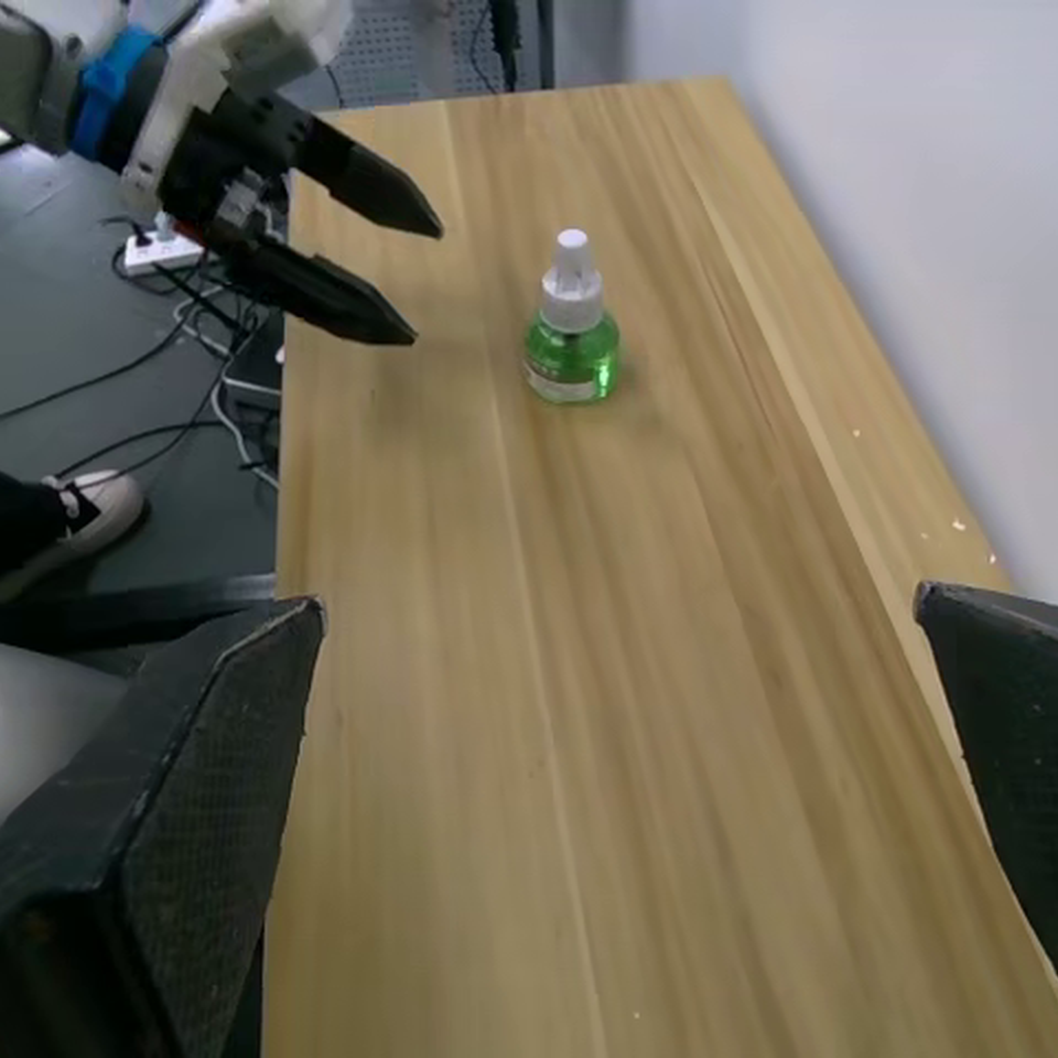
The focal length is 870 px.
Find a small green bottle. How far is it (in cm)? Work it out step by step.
Location: (574, 342)
Endpoints: (571, 230), (571, 402)
Apparent span = 402 − 230 = 172 px
Real span ≈ 7.7 cm
Depth = focal length × real span ÷ apparent span = 870 × 7.7 ÷ 172 = 38.9 cm
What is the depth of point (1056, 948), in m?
0.08
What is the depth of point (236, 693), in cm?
7.8
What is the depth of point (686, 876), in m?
0.28
